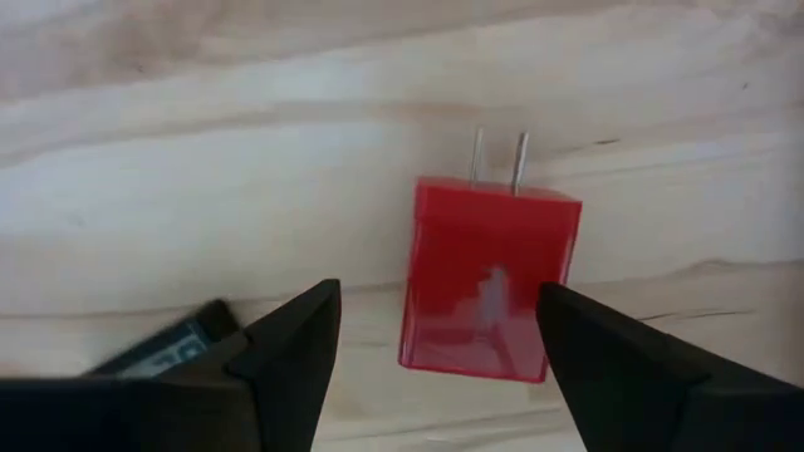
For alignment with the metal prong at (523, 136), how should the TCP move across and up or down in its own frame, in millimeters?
You'd move 30mm to the right and 36mm up.
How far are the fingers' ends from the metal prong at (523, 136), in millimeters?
That's about 64mm.
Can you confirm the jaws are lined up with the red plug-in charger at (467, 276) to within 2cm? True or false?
True.
